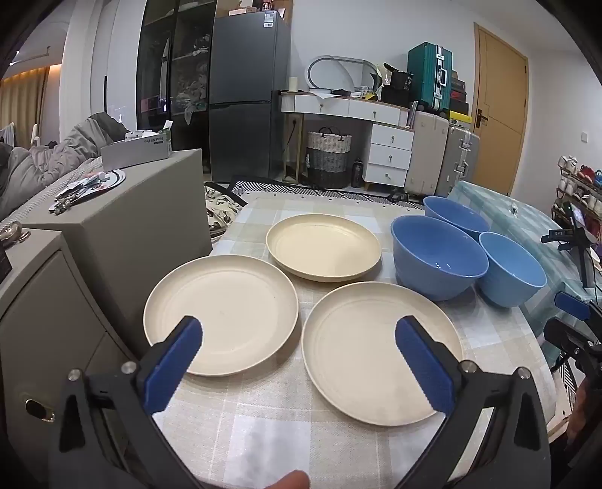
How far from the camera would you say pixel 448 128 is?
1.370 meters

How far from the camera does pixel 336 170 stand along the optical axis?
1713mm

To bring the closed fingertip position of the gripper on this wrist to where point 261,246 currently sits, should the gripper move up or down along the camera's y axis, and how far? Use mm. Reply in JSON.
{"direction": "up", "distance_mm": 41}

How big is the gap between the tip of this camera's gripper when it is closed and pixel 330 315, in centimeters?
16.1

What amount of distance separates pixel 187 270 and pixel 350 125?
192.0 centimetres

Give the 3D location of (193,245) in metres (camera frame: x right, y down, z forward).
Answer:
(-0.286, -0.012, 0.579)

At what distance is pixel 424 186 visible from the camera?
1.678 meters

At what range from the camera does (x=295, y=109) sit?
145.6 centimetres

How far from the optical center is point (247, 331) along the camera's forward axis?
26.3cm

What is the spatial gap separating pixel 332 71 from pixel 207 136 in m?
1.231

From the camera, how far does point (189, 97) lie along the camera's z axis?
1467 mm

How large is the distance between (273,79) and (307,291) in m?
1.609

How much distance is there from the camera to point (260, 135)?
155.7cm

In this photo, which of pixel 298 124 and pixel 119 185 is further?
pixel 298 124

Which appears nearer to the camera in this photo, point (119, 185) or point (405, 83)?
point (119, 185)

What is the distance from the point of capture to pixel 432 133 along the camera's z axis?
1.417 meters

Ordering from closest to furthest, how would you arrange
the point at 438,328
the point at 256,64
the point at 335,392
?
the point at 335,392 < the point at 438,328 < the point at 256,64

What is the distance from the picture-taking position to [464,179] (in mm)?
1541

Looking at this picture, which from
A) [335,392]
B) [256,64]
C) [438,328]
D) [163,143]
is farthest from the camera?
[256,64]

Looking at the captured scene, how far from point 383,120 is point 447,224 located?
145.6 cm

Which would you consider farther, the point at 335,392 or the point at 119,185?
the point at 119,185

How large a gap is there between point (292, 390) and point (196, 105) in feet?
6.699

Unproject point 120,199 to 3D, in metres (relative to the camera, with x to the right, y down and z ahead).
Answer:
(-0.282, -0.079, 0.277)

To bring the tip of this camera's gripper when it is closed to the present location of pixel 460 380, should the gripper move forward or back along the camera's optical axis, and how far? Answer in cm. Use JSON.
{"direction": "back", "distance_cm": 7.6}

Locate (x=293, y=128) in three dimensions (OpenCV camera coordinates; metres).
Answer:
(-0.050, -1.071, 1.840)

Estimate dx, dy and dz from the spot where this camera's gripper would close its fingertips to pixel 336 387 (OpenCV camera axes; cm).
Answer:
(3.8, 10.5, 7.2)

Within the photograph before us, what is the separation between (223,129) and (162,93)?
0.751m
